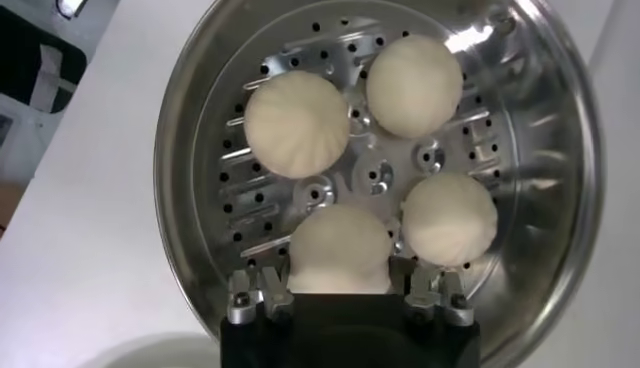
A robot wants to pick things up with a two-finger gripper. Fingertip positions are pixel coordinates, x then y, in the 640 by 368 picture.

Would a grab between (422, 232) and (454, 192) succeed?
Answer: No

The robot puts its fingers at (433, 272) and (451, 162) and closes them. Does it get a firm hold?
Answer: Yes

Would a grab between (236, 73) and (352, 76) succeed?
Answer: No

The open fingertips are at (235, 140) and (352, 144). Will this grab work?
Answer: Yes

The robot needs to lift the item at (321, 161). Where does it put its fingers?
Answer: [[242, 90], [345, 164]]

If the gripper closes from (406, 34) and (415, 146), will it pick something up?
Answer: Yes

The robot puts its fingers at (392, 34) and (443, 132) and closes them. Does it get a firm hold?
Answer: Yes

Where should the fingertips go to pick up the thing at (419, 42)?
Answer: [[379, 40], [435, 138]]

